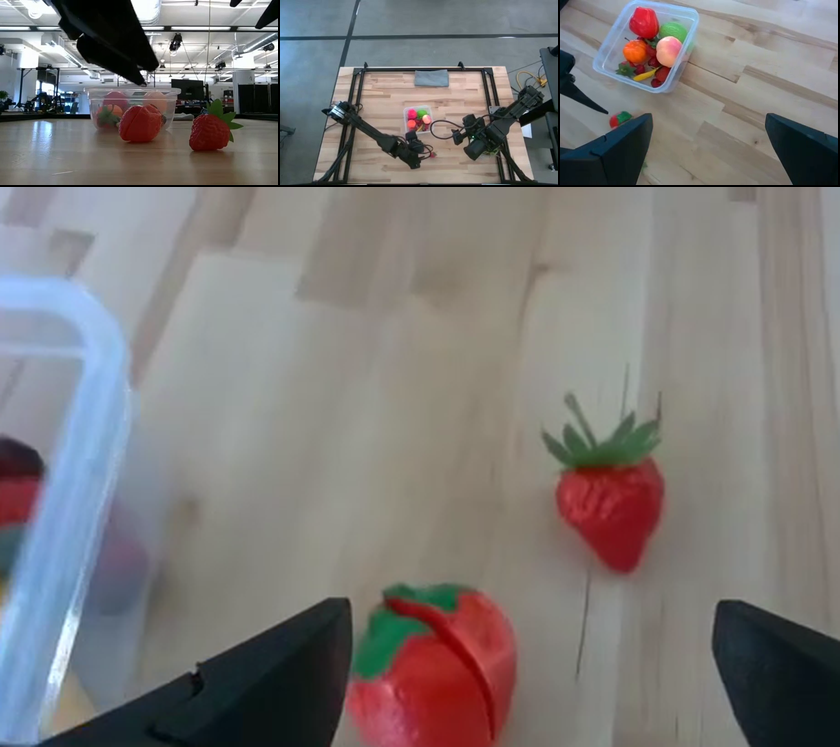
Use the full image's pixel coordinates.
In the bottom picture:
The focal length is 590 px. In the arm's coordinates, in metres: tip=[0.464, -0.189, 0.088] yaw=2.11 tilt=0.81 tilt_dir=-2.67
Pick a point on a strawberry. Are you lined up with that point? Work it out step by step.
Strawberry: at (610, 501)
Where the gripper would land if it went straight down: (516, 664)
Offset right in the picture ≈ 0.028 m
Offset up in the picture ≈ 0.046 m
Picture right, in the arm's axes = (cos(yaw), sin(yaw)) = (cos(2.11), sin(2.11)) = (-0.513, 0.858)
Picture up, in the arm's axes = (-sin(yaw), cos(yaw)) = (-0.858, -0.513)
Move = offset right × picture right + offset up × picture up = 0.028 × (-0.513, 0.858) + 0.046 × (-0.858, -0.513) = (-0.054, 0.000) m
Goal = tip + move = (0.464, -0.189) + (-0.054, 0.000) = (0.410, -0.189) m
Length of the move = √((-0.054)² + 0.000²) = 0.054 m
Lined up (within 0.02 m)? 0.054 ≥ 0.02, so no
